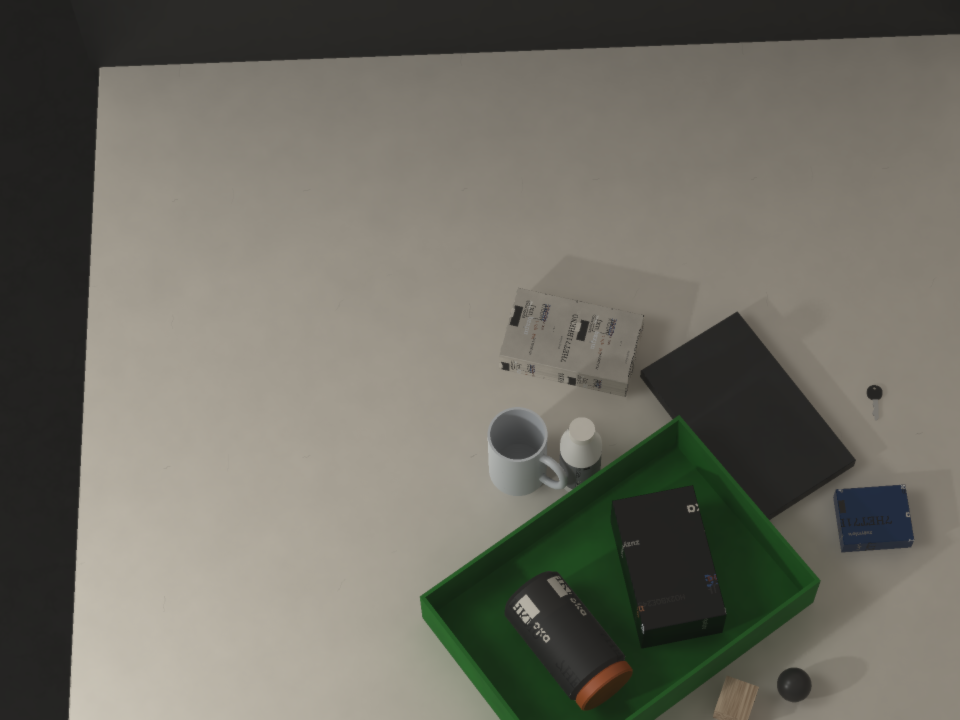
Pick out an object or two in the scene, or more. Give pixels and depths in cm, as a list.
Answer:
- mug (520, 453): 273.7 cm
- box (667, 567): 260.1 cm

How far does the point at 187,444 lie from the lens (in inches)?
108.47

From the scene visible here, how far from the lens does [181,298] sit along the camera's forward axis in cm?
284.2

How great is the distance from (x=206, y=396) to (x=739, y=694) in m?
0.748

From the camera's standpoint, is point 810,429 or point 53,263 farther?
point 53,263

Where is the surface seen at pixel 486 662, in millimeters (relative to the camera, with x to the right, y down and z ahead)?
(8, 352, 2625)

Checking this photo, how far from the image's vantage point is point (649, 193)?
289.4 cm

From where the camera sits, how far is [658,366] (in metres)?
2.766

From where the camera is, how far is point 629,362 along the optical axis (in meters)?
2.746

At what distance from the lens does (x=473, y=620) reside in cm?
264.7

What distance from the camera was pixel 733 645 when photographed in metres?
2.556

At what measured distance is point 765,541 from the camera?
2658 mm

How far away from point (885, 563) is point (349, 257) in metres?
0.770

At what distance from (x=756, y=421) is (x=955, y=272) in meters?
0.338

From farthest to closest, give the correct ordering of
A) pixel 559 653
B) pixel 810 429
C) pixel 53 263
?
1. pixel 53 263
2. pixel 810 429
3. pixel 559 653

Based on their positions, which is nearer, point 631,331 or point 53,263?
point 631,331

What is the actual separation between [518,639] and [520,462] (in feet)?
0.682

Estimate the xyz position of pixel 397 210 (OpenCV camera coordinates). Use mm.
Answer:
(-106, -192, 2891)
